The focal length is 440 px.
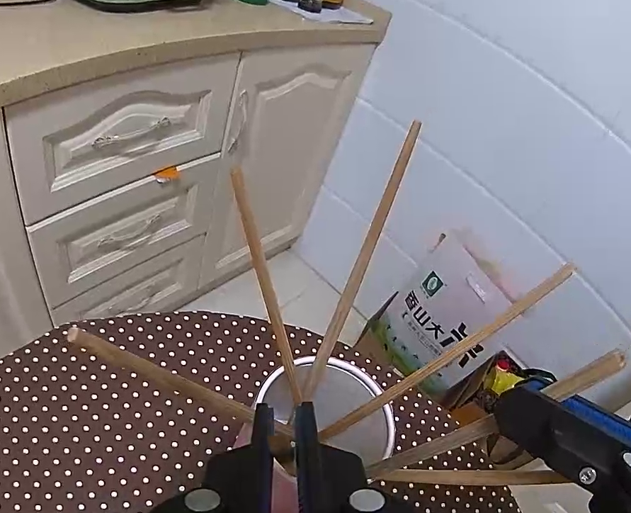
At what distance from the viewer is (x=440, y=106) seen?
91.3 centimetres

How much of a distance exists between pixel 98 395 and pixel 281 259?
1.13 metres

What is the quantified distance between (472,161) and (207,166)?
564 mm

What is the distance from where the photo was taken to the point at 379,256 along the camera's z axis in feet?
3.96

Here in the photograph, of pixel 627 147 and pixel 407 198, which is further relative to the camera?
pixel 407 198

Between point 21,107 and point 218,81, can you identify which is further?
point 218,81

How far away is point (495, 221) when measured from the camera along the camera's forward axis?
0.93 meters

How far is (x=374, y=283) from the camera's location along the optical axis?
49.66 inches

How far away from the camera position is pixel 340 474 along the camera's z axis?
0.270ft

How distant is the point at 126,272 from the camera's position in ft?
2.76

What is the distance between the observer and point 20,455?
0.756 feet

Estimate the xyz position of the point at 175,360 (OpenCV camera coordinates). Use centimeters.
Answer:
(-11.0, 8.0, 32.4)

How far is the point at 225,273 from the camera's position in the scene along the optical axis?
1.20 m

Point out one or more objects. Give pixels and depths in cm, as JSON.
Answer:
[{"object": "round polka-dot table", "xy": [54, 472], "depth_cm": 23.3}]

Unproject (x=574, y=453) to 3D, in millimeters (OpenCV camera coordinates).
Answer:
(73, 51, 96)

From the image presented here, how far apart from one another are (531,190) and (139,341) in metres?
0.82

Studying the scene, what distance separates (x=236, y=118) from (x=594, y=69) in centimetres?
69.6

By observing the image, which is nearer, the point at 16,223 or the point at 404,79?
the point at 16,223
